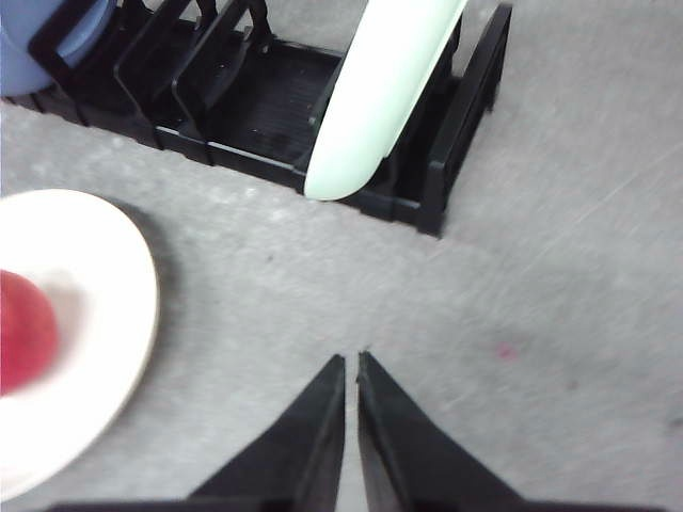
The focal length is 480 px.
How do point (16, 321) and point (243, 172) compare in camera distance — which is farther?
point (243, 172)

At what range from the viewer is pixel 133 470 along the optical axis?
27.6 cm

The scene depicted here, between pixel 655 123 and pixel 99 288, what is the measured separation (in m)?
0.385

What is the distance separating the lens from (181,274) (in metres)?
0.323

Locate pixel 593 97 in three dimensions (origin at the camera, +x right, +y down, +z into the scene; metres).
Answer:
(0.167, -0.108, 0.333)

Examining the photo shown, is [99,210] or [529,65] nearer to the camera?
[99,210]

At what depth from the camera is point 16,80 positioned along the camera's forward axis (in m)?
0.340

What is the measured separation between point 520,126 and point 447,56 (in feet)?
0.283

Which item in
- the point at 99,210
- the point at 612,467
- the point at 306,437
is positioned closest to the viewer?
the point at 306,437

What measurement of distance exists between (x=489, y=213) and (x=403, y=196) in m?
0.057

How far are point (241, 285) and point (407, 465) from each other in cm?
25.2

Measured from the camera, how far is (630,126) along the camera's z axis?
320 millimetres

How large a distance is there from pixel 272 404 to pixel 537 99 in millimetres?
269

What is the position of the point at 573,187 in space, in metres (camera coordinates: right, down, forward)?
(0.142, -0.043, 0.309)

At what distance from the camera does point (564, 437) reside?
0.252 m

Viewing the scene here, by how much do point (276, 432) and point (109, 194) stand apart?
1.083 ft

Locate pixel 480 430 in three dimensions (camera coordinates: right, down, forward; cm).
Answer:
(6.9, 9.4, 25.9)

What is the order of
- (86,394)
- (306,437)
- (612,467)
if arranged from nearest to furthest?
(306,437)
(612,467)
(86,394)

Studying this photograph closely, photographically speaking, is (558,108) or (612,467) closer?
(612,467)

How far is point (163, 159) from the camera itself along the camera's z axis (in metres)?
0.366

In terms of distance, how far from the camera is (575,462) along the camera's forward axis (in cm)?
24.7

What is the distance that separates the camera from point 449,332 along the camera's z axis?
0.282 meters

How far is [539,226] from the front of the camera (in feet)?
0.987
